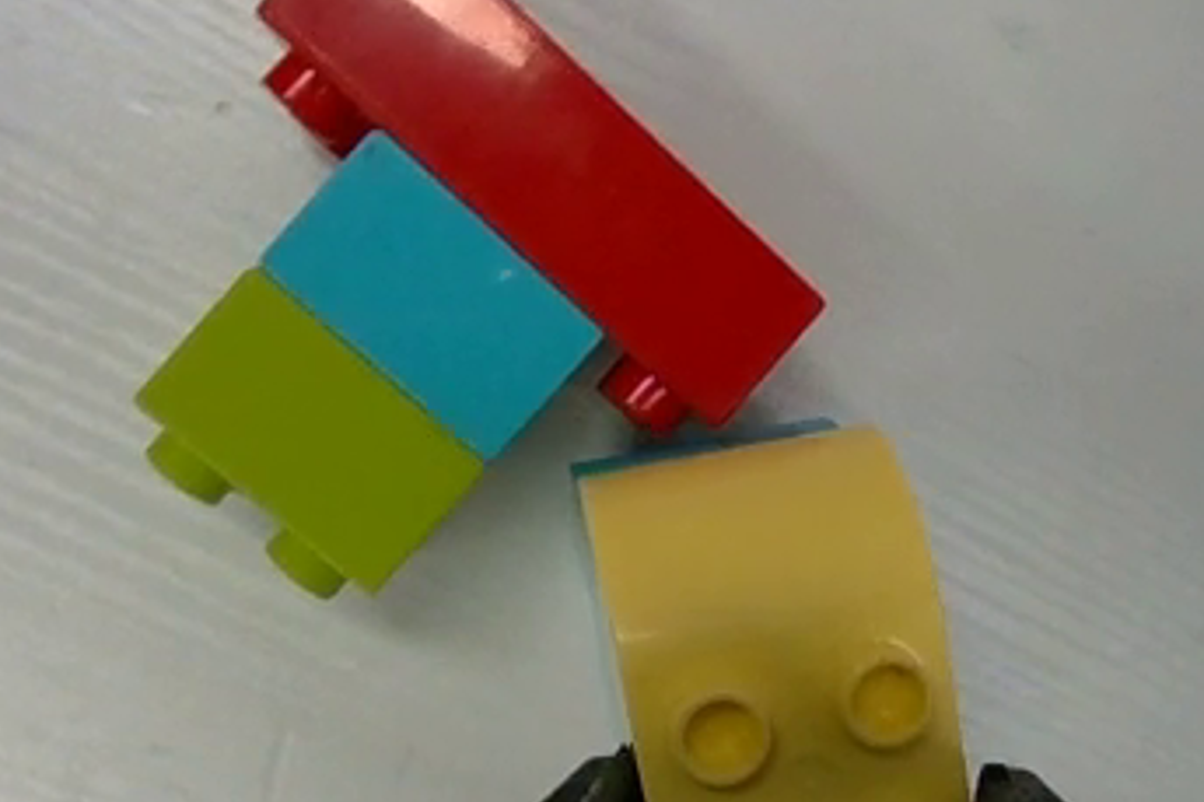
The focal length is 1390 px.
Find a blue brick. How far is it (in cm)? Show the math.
Location: (386, 253)
Edges: (315, 194), (547, 397)
Apparent size = √((547 − 315)² + (397 − 194)²) = 308 px
True size ≈ 3.1 cm
Depth = focal length × true size ÷ apparent size = 1390 × 3.1 ÷ 308 = 14.0 cm
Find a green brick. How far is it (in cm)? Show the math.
Location: (271, 411)
Edges: (181, 347), (416, 547)
Apparent size = √((416 − 181)² + (547 − 347)²) = 309 px
True size ≈ 3.1 cm
Depth = focal length × true size ÷ apparent size = 1390 × 3.1 ÷ 309 = 13.9 cm
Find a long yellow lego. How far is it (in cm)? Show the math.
Location: (768, 579)
Edges: (639, 759), (954, 692)
Apparent size = √((954 − 639)² + (759 − 692)²) = 322 px
True size ≈ 3.1 cm
Depth = focal length × true size ÷ apparent size = 1390 × 3.1 ÷ 322 = 13.4 cm
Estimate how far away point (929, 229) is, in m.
0.184
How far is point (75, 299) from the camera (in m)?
0.164
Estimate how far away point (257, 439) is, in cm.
14.1
